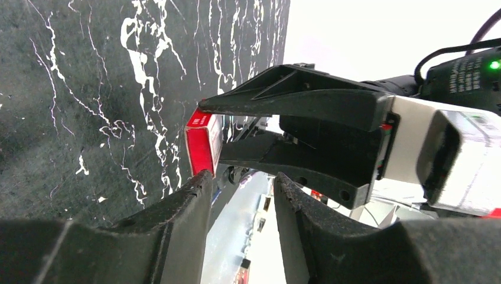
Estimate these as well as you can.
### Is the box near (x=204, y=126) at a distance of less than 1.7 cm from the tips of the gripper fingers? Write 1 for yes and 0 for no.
0

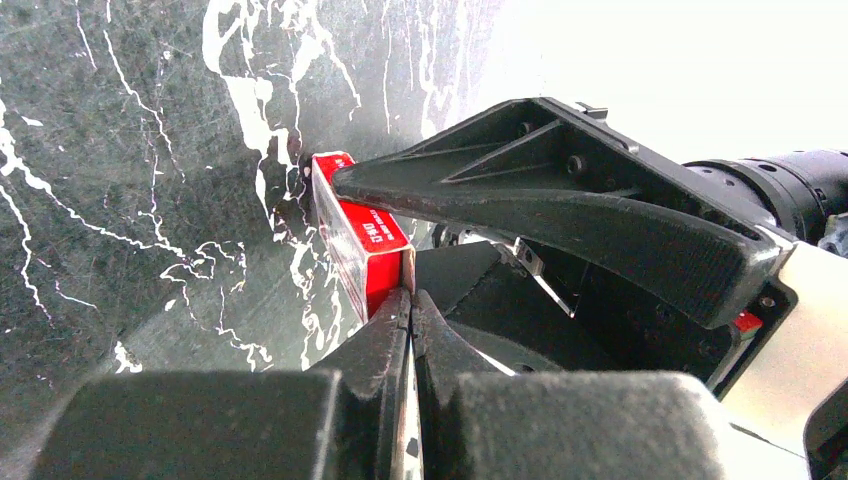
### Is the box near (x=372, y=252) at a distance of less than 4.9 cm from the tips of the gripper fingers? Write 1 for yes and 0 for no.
1

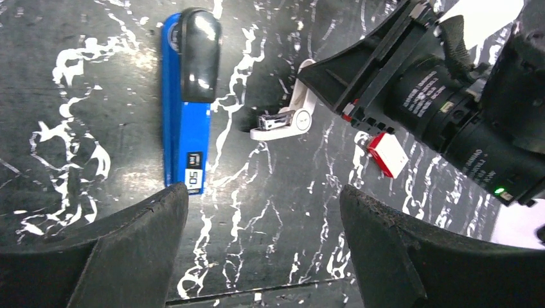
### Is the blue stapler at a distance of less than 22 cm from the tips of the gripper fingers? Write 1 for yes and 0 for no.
1

